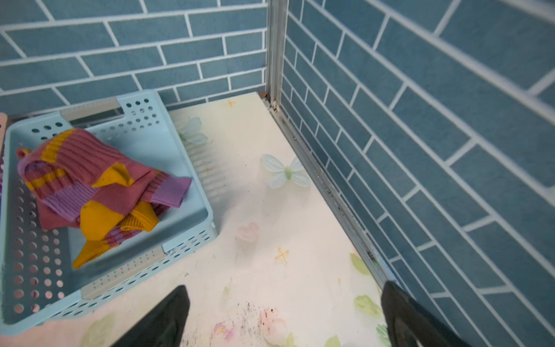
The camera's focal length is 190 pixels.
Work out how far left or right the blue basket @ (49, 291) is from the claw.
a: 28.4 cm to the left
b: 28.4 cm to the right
a: 28.4 cm to the left
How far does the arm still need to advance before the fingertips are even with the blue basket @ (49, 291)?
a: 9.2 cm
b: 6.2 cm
a: 9.2 cm
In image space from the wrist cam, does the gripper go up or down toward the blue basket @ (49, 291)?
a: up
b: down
b: down
